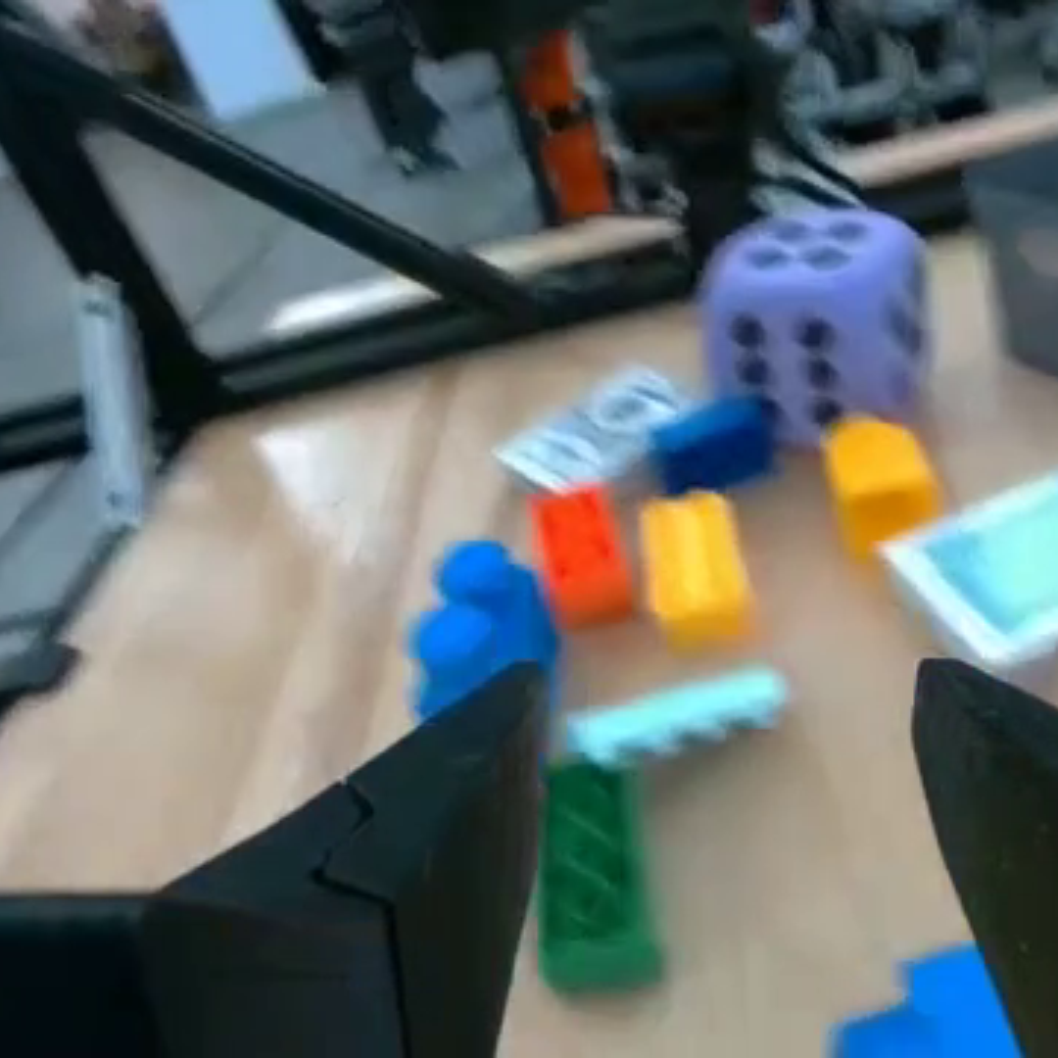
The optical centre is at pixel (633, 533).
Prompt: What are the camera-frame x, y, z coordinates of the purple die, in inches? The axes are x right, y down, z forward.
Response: (2.8, -3.3, 14.9)

